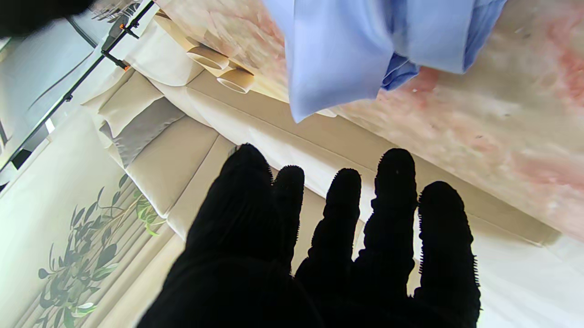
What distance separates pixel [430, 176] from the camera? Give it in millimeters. 373mm
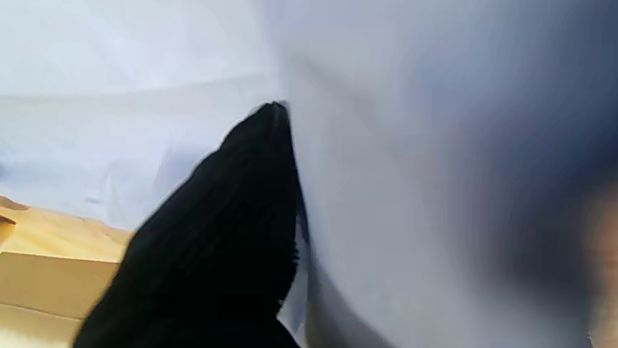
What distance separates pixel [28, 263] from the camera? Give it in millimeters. 461mm
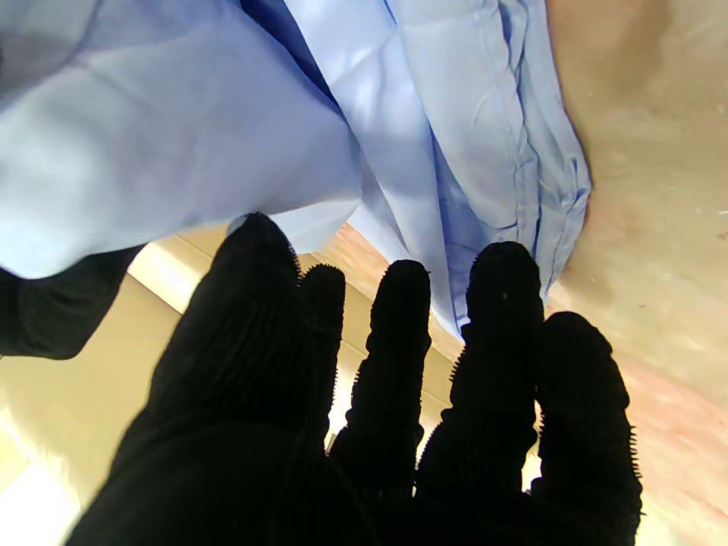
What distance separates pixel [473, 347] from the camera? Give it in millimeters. 108mm
